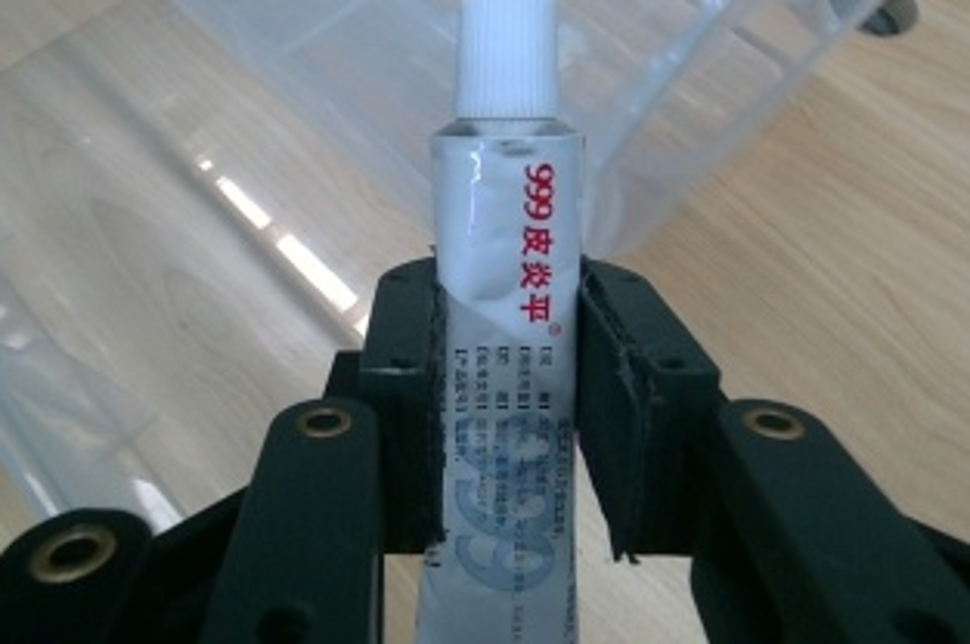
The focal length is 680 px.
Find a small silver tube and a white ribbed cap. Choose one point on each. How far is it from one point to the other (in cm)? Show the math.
Small silver tube: pixel (503, 320), depth ≈ 9.2 cm
White ribbed cap: pixel (506, 51), depth ≈ 9.2 cm
Gap in the image plane ≈ 3.7 cm
Depth gap = 9.2 − 9.2 = 0.0 cm
Distance = √(gap in the image plane² + depth gap²) = √(3.7² + 0.0²) = 3.7 cm
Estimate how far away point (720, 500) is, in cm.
7.1
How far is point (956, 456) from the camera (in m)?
0.277
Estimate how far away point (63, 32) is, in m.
0.374
